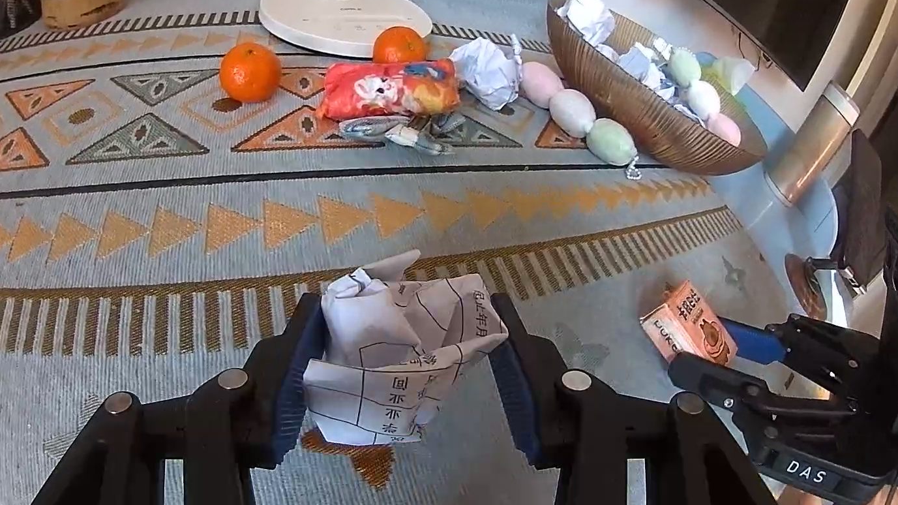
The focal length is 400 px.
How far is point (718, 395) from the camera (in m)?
0.122
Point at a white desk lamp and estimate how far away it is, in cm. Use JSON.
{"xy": [335, 15], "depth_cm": 31.1}
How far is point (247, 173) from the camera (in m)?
0.192
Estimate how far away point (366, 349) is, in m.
0.088
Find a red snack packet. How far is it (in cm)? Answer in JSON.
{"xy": [422, 86], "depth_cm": 21.9}
